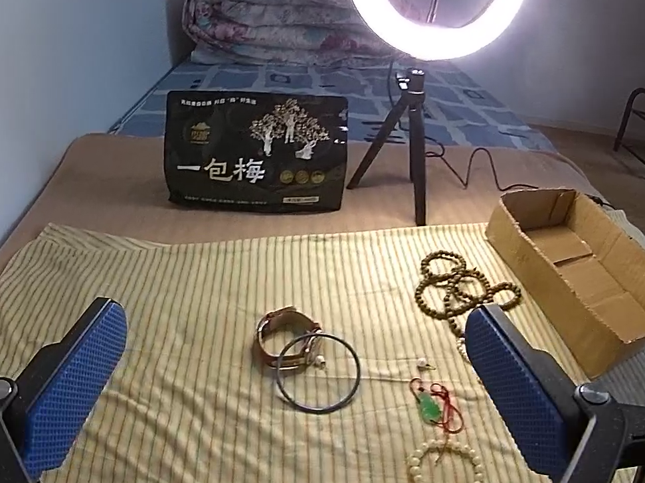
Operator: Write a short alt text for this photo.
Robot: Bracelets, beads and a green pendant lie on a striped cloth between two blue gripper fingers, with a black bag, a lit ring light and a cardboard box behind.
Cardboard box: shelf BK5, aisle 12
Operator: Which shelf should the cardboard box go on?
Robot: The cardboard box should go on shelf BK5.
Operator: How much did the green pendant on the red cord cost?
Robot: The photo can't tell us what the green pendant cost.
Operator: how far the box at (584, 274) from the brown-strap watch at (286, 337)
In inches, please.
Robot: about 15.4 inches
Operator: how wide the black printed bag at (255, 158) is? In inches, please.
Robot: about 6.0 inches
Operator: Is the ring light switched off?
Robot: No, the ring light is glowing brightly.
